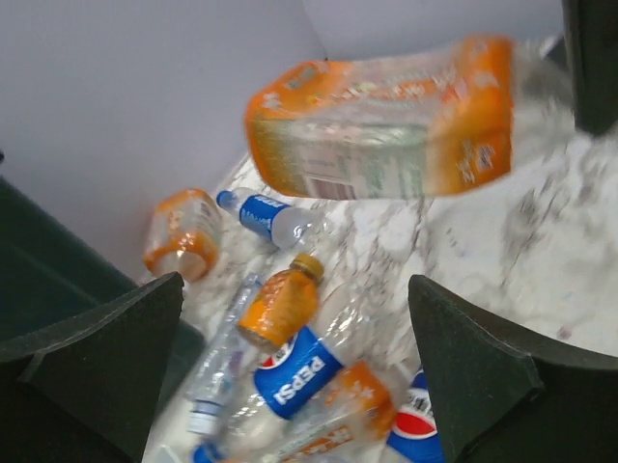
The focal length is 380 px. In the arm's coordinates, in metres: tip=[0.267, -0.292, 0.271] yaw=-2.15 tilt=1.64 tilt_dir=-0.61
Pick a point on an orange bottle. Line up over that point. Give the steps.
Orange bottle: pixel (183, 241)
Spot straight below the gripper: (412, 429)
Offset right in the picture ≈ -0.283 m
Offset up in the picture ≈ 0.292 m
Picture right, in the arm's axes = (cos(yaw), sin(yaw)) = (cos(-2.15), sin(-2.15)) = (-0.547, -0.837)
Picture up, in the arm's axes = (-sin(yaw), cos(yaw)) = (0.837, -0.547)
Move = offset right × picture right + offset up × picture up = -0.283 × (-0.547, -0.837) + 0.292 × (0.837, -0.547) = (0.399, 0.077) m
Target = tip + move = (0.267, -0.292) + (0.399, 0.077) = (0.666, -0.215) m
Length of the move = √(0.399² + 0.077²) = 0.406 m
Already lined up (within 0.02 m)? 0.406 ≥ 0.02, so no
